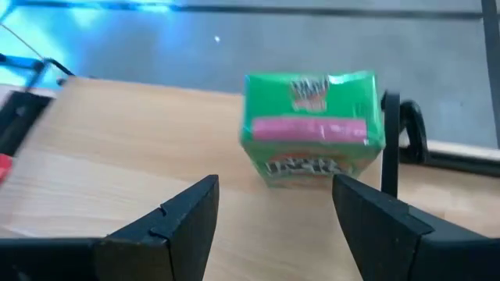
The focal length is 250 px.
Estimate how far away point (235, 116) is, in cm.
27.5
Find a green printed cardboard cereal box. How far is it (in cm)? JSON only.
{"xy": [313, 137], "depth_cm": 12.2}
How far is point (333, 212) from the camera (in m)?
0.220
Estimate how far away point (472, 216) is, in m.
0.330
